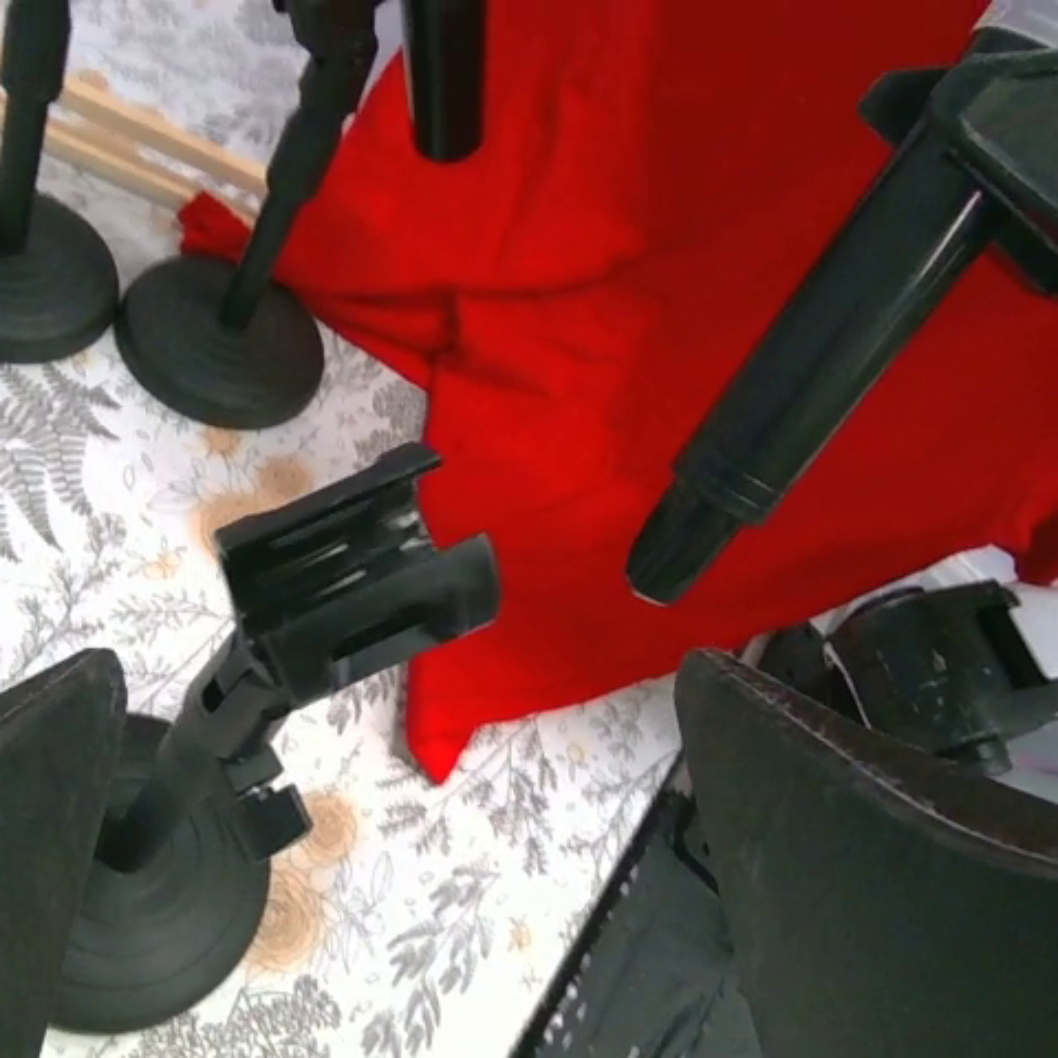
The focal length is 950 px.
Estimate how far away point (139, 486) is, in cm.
43.8
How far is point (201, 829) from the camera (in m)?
0.349
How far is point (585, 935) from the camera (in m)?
0.422
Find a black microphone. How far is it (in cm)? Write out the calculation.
Position in the image: (450, 137)
Edge pixels: (406, 81), (483, 81)
Span in pixels = 483 - 406 = 77 px
True span: about 2.7 cm
Distance from the camera = focal length * true span / span in pixels = 950 * 2.7 / 77 = 33.3 cm
